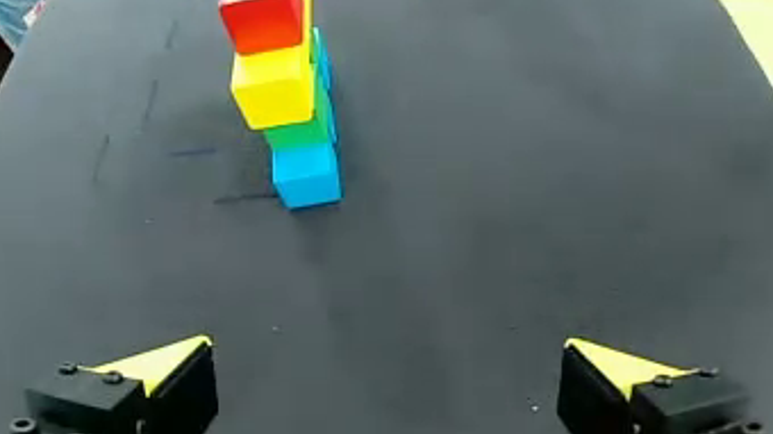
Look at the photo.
With image rows numbered from the top starting at zero, is the row number of the red cube @ <260, 3> smaller than that of the yellow cube @ <276, 87>?
yes
If a banner gradually covered the image from the top down, which of the blue cube @ <305, 171> or the yellow cube @ <276, 87> would be hidden first?
the yellow cube
